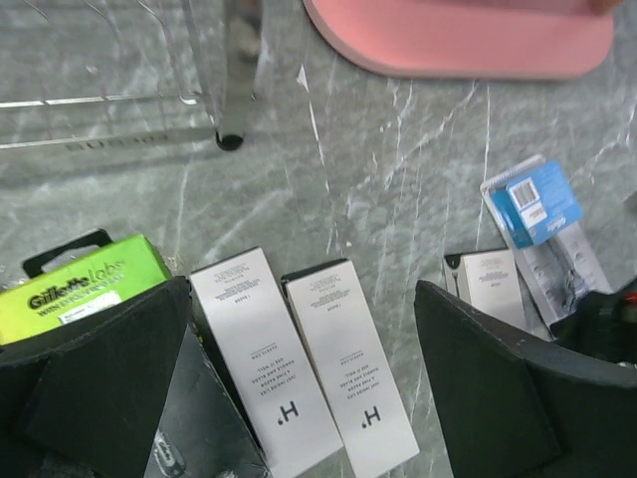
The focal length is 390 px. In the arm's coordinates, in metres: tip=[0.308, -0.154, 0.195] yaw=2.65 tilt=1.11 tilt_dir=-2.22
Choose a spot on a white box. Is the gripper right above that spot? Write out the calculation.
White box: at (251, 324)
Where the gripper would land: (246, 303)
Error right in the image ≈ 0.004 m
Error up in the image ≈ -0.015 m
Image right, in the arm's axes = (cos(yaw), sin(yaw)) = (cos(2.65), sin(2.65)) = (-0.882, 0.472)
Image up, in the arm's axes = (-sin(yaw), cos(yaw)) = (-0.472, -0.882)
Move = error right × image right + error up × image up = 0.004 × (-0.882, 0.472) + (-0.015) × (-0.472, -0.882) = (0.004, 0.015) m
Target = tip + move = (0.308, -0.154) + (0.004, 0.015) = (0.312, -0.139) m
Distance to move = √(0.004² + 0.015²) = 0.016 m
Lined up (within 0.02 m)? 0.016 < 0.02, so yes
